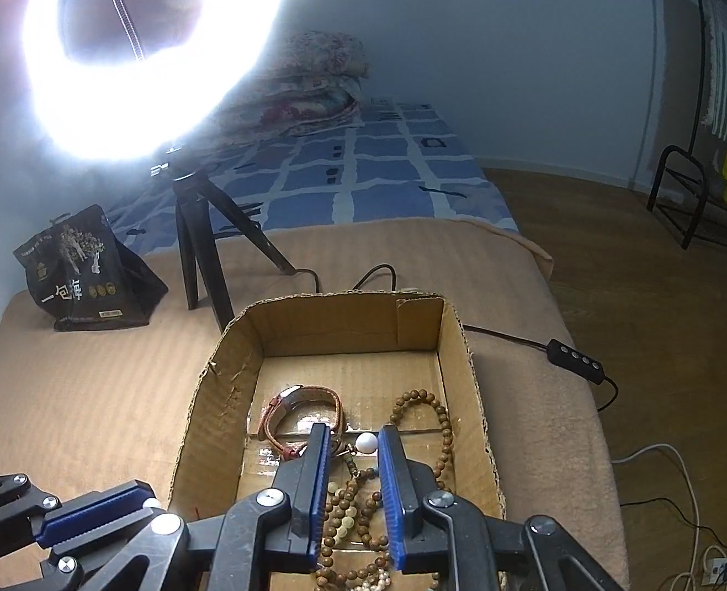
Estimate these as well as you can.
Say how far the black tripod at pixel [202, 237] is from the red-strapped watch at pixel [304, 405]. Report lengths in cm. approx. 16.7 centimeters
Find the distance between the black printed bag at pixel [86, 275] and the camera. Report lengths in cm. approx. 32.7 centimeters
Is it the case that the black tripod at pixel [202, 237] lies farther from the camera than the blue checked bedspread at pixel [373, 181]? no
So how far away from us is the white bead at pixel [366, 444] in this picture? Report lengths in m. approx. 0.119 meters
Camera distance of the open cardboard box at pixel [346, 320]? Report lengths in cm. approx. 27.2 centimeters
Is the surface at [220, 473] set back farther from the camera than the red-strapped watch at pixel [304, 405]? no
